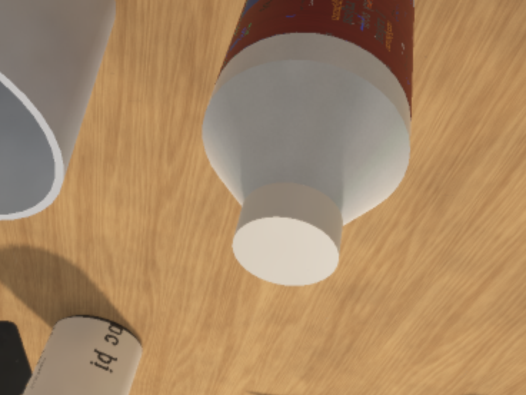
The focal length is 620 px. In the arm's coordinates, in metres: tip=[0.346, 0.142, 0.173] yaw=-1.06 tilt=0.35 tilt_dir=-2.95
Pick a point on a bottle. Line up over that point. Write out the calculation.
Bottle: at (315, 95)
Going straight down, the gripper lands at: (331, 89)
Gap right in the image ≈ -0.004 m
Gap up in the image ≈ -0.001 m
Image right, in the arm's axes = (cos(yaw), sin(yaw)) = (cos(-1.06), sin(-1.06)) = (0.489, -0.872)
Image up, in the arm's axes = (-sin(yaw), cos(yaw)) = (0.872, 0.489)
Move = gap right × image right + gap up × image up = -0.004 × (0.489, -0.872) + (-0.001) × (0.872, 0.489) = (-0.003, 0.003) m
New position = tip + move = (0.346, 0.142) + (-0.003, 0.003) = (0.343, 0.145) m
Distance to move = √((-0.003)² + 0.003²) = 0.004 m
Lined up before moving (within 0.02 m)? 0.004 < 0.02, so yes
